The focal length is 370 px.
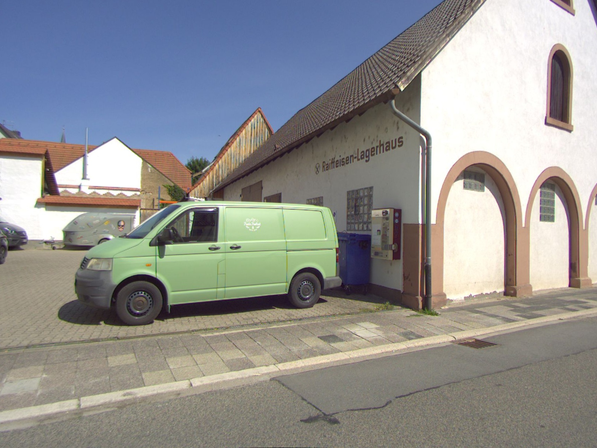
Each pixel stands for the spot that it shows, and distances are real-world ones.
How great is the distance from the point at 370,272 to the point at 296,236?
8.30 feet

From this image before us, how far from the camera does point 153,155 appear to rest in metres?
41.0

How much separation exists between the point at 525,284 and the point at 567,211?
3.10 metres

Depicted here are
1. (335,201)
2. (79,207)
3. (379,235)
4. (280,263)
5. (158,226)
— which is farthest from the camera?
(79,207)

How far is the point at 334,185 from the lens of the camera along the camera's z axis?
407 inches

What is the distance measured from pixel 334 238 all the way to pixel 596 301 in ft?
20.4

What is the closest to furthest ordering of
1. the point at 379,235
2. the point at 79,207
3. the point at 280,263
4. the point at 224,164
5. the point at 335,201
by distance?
the point at 280,263 → the point at 379,235 → the point at 335,201 → the point at 79,207 → the point at 224,164

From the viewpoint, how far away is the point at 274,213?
6770 mm

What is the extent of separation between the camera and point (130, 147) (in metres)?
36.5

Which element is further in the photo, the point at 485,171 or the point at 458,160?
the point at 485,171

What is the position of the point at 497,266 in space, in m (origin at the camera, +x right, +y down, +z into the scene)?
(4.87, 0.99, 9.19)

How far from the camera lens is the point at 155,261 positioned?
220 inches

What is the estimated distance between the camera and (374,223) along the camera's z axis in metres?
7.93

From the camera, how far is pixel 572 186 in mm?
10901

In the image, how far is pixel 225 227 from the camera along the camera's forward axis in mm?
6253

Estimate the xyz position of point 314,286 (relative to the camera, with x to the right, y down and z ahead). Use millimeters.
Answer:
(311, 1197, 7285)

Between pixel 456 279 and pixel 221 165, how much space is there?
772 inches

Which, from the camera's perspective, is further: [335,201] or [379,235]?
[335,201]

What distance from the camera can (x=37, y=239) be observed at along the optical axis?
63.9ft

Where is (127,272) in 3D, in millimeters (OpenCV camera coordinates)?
(-2562, 695, 5399)

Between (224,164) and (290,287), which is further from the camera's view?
(224,164)

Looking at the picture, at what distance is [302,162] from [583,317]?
8332mm

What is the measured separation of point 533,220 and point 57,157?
137ft
